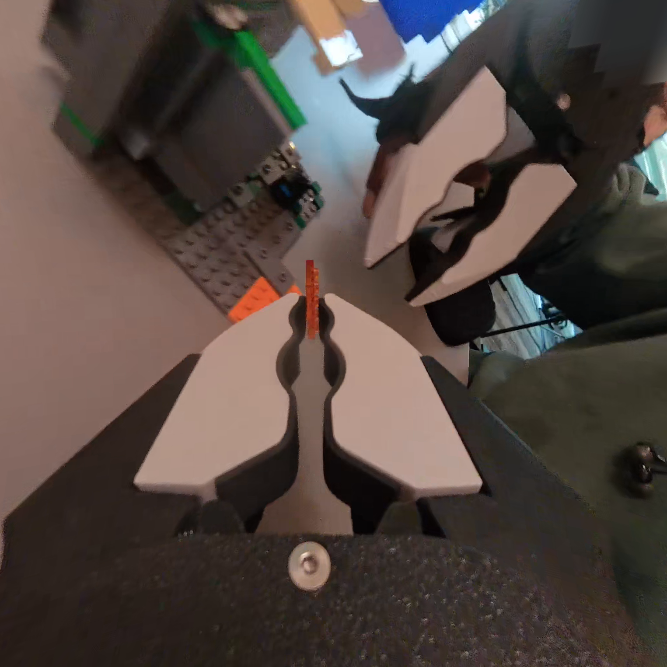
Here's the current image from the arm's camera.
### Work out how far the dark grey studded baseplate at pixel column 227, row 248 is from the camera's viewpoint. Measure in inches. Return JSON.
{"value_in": 6.8}

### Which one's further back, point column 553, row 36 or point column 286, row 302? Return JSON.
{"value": "point column 553, row 36"}

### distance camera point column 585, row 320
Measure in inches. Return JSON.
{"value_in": 16.2}

